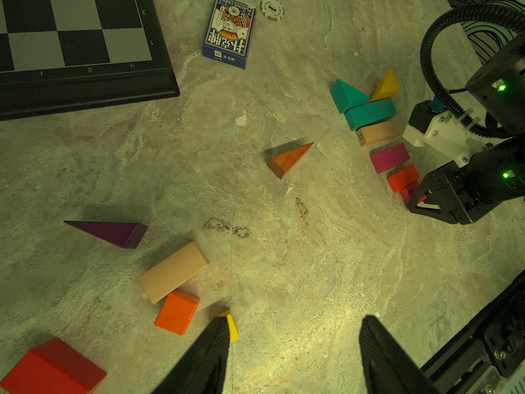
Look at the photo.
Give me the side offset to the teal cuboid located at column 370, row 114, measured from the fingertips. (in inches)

4.9 right

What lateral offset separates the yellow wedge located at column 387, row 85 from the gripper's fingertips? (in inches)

5.9 right

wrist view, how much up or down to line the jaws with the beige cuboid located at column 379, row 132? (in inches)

0.8 up

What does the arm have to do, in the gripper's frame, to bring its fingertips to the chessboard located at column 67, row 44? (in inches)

9.1 left, 4.8 up, 8.2 forward

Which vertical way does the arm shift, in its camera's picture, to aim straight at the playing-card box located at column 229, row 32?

up

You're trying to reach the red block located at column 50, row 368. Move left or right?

left

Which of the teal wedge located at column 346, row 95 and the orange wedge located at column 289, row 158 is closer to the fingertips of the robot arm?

orange wedge

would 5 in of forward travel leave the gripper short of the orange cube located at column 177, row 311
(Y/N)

N

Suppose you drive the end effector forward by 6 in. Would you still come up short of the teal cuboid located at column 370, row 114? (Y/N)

Y

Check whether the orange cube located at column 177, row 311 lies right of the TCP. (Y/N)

N

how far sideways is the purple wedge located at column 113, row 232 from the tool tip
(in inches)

6.9 left

